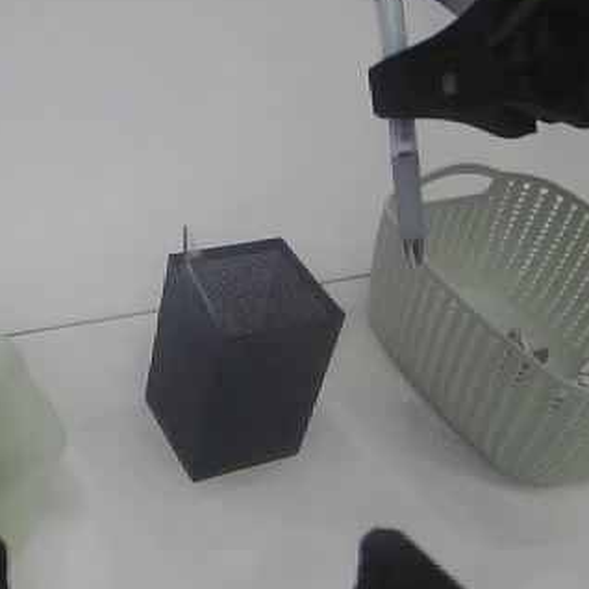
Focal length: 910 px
Measure the width of the black pen holder from the image. Roughly is fine. Answer: about 9 cm
Can you tell how far the black pen holder is from the camera? Roughly is fine. Answer: about 44 cm
